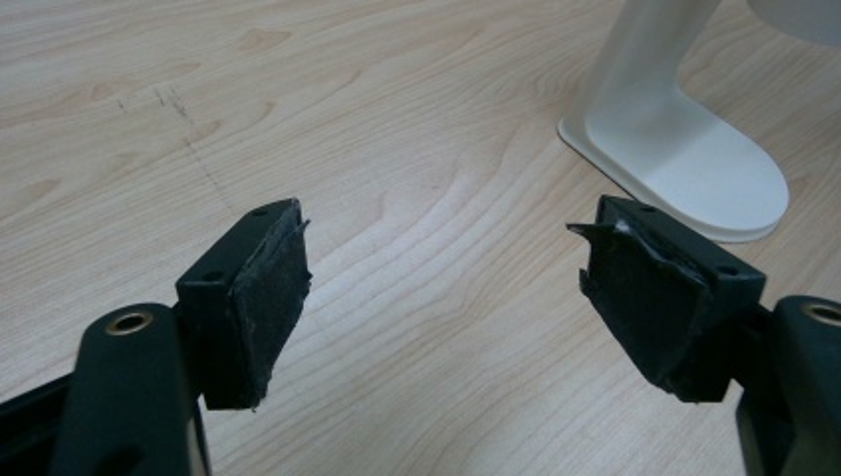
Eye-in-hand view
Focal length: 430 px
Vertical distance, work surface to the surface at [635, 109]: 1.8 cm
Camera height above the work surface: 18.1 cm
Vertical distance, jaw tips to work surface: 9.5 cm
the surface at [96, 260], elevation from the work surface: 0.0 cm
